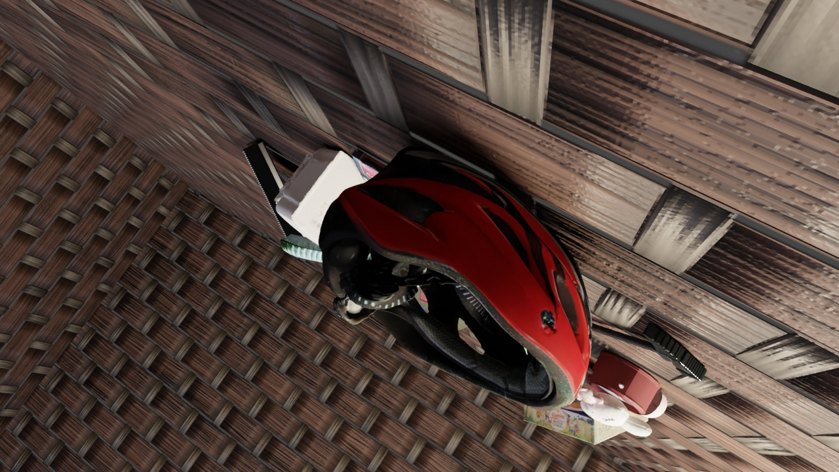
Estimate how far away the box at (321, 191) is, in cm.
77.3
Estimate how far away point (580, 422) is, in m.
0.962
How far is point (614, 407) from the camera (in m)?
0.818
